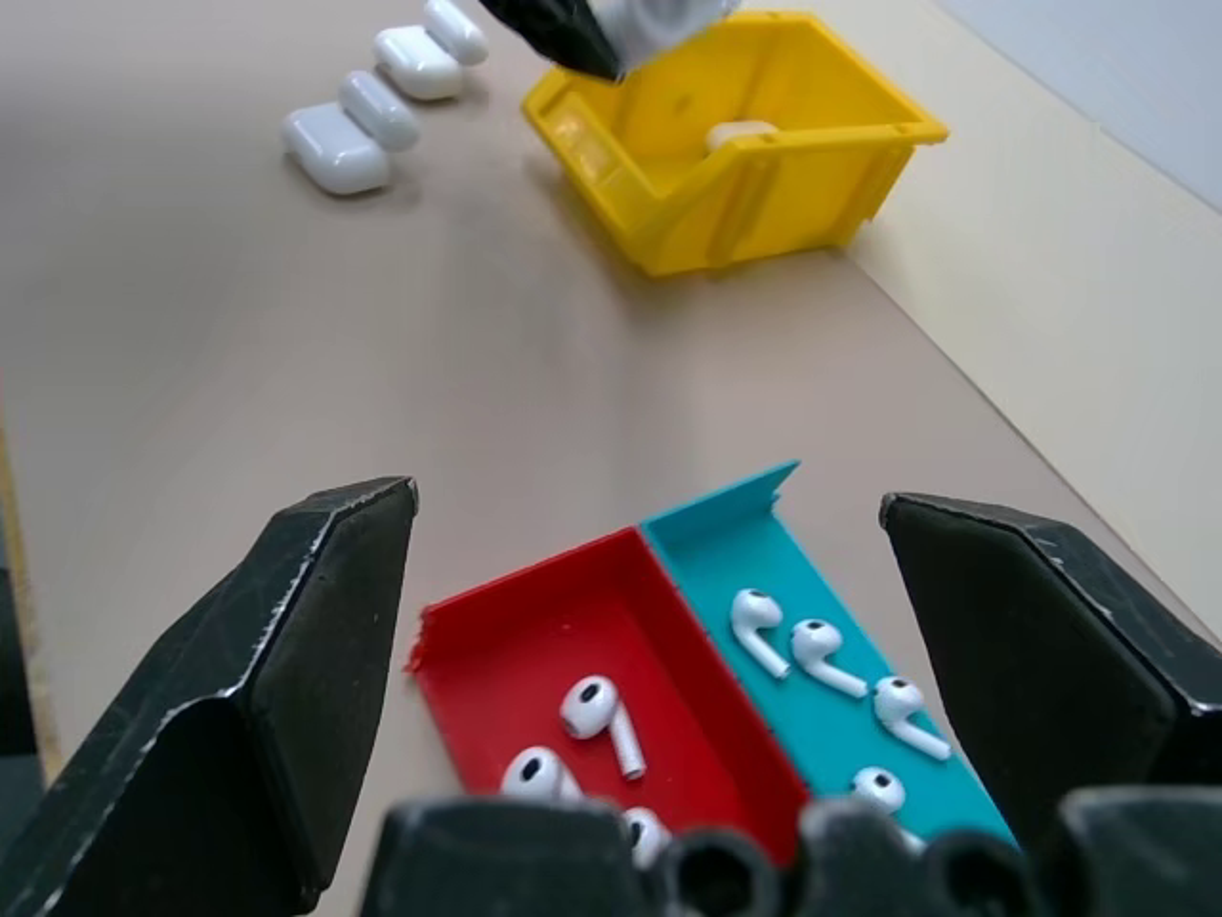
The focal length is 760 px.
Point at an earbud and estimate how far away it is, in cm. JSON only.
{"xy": [753, 610], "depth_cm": 25.0}
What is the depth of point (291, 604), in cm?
6.3
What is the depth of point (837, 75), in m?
0.387
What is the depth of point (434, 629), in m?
0.208
